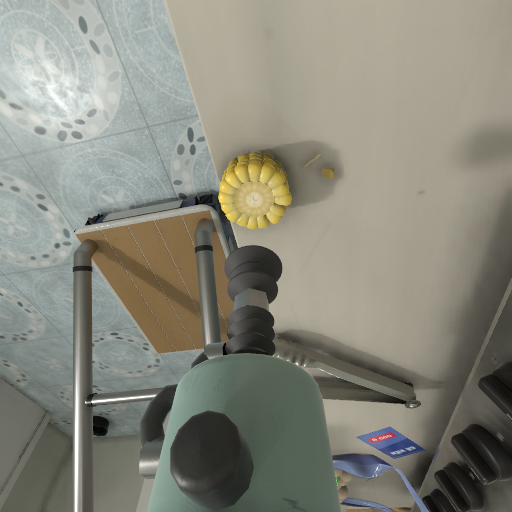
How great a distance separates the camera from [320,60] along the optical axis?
0.492 ft

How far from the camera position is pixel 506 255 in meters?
0.22

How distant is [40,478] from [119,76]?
2.71 m

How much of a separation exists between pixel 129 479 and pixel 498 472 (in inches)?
101.62

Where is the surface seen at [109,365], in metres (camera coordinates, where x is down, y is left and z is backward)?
(0.652, 0.872, -1.729)

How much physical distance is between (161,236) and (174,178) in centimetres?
20.8

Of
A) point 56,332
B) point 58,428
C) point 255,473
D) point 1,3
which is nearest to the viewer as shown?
point 255,473

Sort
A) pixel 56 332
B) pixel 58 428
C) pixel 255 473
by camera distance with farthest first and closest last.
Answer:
pixel 58 428, pixel 56 332, pixel 255 473

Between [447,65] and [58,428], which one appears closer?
[447,65]

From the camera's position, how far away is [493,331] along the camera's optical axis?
0.22 meters

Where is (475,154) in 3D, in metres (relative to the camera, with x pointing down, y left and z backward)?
(-0.062, -0.134, -0.178)

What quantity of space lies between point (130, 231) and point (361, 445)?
34.51 inches

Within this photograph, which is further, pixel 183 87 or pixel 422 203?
pixel 183 87

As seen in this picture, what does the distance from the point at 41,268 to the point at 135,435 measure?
1742 millimetres

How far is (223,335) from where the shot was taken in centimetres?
131.1

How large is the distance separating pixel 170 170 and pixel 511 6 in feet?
3.17

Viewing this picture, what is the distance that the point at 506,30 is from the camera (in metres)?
0.14

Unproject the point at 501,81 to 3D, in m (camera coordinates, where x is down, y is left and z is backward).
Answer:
(-0.093, -0.131, -0.154)

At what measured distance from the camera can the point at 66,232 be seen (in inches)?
45.46

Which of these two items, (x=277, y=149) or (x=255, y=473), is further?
(x=277, y=149)

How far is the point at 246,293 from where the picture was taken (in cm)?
10.5

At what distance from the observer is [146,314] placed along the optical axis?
1233 mm

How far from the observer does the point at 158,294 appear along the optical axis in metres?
1.16
